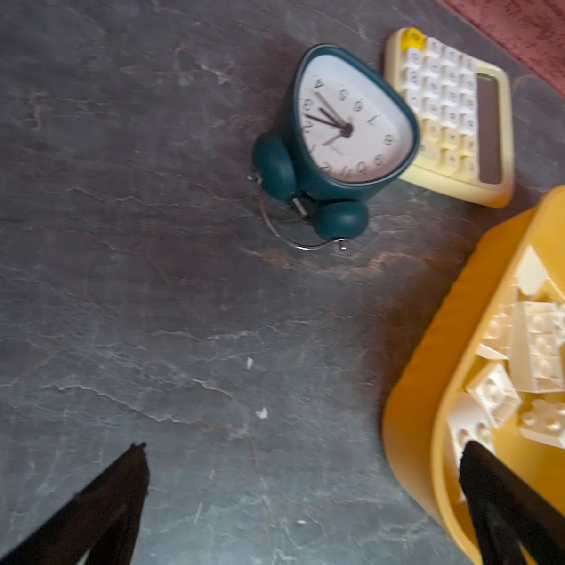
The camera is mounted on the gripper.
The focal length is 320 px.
Check: the white block at (554, 424) lies to the left of the end effector?
1) No
2) Yes

1) No

How far ahead of the fingertips is the white block at (554, 424), measured along the gripper's pointing direction?
1) 208 mm
2) 446 mm
3) 46 mm
4) 97 mm

4) 97 mm

